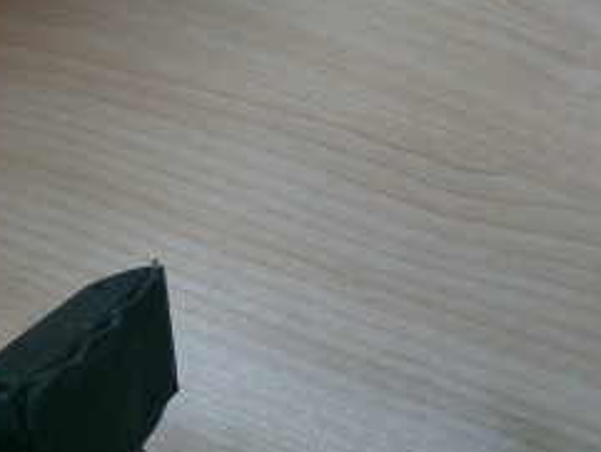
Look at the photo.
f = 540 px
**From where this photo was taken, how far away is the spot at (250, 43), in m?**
about 0.210m

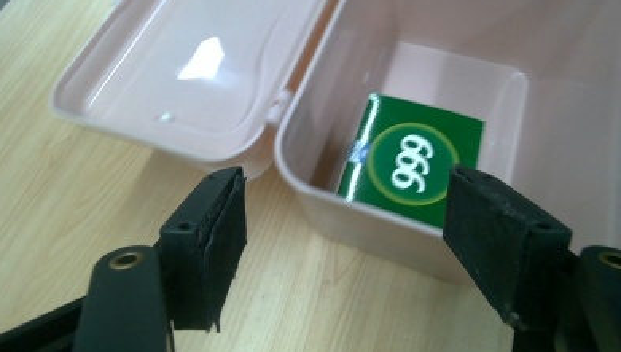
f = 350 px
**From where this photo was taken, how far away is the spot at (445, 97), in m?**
about 0.378m

